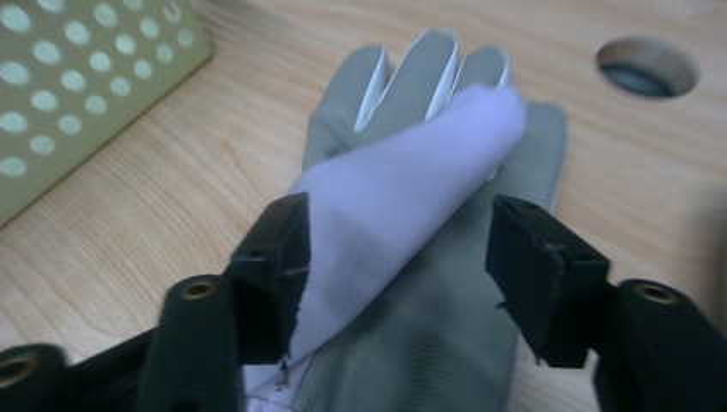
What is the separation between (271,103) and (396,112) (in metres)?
0.078

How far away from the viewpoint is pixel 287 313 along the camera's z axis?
7.3cm

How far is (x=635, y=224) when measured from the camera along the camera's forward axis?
0.158 m

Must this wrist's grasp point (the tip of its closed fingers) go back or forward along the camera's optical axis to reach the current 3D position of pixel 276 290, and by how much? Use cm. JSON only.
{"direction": "back", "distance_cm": 4.3}

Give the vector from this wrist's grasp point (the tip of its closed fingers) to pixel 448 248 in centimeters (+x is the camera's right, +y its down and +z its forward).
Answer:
(1.8, 0.7, 0.5)

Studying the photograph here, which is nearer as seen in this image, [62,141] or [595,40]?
[62,141]

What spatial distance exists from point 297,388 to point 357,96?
126 millimetres

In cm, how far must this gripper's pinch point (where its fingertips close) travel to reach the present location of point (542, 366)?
7.9

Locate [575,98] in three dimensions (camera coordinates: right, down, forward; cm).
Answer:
(11.2, -5.6, 19.6)

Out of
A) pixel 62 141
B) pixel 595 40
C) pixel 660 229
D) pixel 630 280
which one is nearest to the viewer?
pixel 630 280

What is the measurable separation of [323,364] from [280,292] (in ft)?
0.116

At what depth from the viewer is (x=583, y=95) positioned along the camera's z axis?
197 millimetres

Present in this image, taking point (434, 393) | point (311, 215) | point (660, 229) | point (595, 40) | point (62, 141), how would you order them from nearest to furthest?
point (434, 393) → point (311, 215) → point (660, 229) → point (62, 141) → point (595, 40)

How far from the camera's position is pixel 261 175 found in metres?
0.183

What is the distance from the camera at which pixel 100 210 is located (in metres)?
0.179

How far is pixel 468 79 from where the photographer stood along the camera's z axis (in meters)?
0.177

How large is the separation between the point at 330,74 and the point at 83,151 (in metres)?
0.136

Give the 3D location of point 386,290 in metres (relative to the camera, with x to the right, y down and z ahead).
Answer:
(0.007, 0.025, 0.110)

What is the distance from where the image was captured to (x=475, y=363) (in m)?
0.096

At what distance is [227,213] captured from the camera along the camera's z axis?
0.570ft

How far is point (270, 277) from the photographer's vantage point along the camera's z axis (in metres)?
0.068

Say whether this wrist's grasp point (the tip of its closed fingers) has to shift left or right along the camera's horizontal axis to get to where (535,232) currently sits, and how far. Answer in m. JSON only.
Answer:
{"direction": "right", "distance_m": 0.026}

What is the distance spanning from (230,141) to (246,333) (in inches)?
5.79

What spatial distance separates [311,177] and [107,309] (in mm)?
107

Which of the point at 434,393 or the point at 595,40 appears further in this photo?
the point at 595,40

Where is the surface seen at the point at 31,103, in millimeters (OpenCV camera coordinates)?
(-143, -44, 160)

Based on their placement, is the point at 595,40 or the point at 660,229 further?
the point at 595,40
